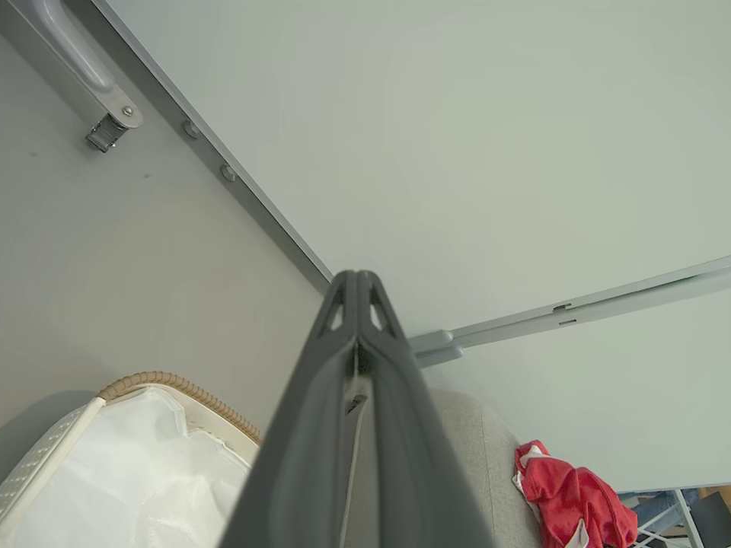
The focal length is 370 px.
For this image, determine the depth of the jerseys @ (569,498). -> 53.8 cm
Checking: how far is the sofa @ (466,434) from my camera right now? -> 58.5 cm
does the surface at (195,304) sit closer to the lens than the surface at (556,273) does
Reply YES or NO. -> YES
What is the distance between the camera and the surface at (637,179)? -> 59.4 cm
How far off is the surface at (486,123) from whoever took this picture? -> 56.2 cm
